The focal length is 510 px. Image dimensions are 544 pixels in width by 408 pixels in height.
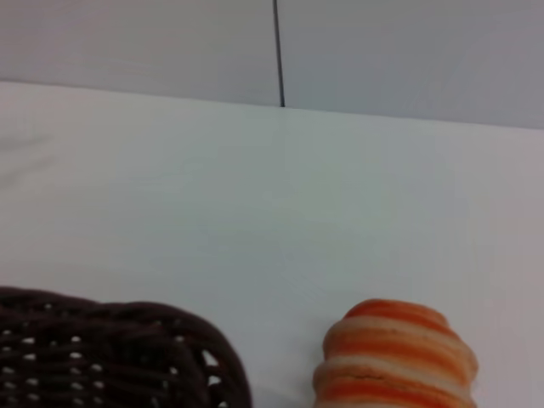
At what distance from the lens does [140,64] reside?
1.518 feet

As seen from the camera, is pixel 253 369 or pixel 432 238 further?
pixel 432 238

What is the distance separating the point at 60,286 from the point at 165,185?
0.106 meters

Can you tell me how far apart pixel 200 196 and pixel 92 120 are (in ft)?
0.531

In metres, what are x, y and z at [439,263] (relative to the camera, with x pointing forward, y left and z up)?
(0.314, -0.098, -0.035)

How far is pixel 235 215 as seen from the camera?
1.179 ft

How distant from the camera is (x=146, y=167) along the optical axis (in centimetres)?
40.9

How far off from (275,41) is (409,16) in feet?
0.338

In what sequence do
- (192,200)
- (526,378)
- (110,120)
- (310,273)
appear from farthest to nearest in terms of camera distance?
(110,120) → (192,200) → (310,273) → (526,378)

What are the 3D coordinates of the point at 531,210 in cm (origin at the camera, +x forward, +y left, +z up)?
(33.9, -16.6, -0.3)

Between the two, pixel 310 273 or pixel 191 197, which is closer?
pixel 310 273

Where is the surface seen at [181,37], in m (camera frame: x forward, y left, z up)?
(0.432, 0.080, 0.140)

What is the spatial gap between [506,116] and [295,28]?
0.172 meters

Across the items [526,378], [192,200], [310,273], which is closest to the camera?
[526,378]

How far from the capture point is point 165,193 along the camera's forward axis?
38.3cm

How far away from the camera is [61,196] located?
0.390 m

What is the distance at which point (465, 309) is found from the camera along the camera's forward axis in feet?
0.952

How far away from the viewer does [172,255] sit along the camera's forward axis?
13.19 inches

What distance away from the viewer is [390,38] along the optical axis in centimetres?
37.5

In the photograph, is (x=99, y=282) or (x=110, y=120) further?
(x=110, y=120)

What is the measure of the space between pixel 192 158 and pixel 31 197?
0.123m

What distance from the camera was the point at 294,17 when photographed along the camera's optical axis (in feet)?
1.271

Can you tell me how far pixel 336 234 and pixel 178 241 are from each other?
105mm
